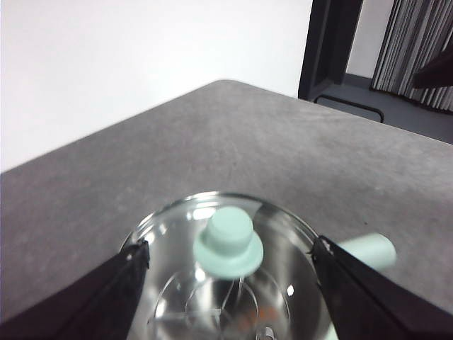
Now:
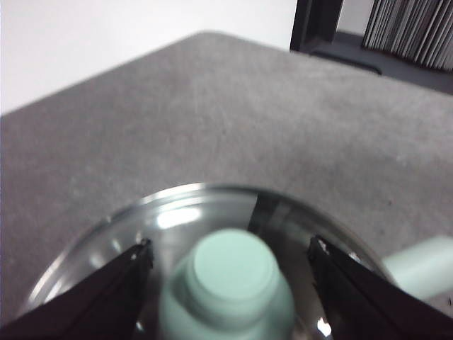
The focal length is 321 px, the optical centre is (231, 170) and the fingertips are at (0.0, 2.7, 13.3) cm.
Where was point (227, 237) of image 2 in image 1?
[230, 211]
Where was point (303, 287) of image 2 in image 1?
[279, 265]
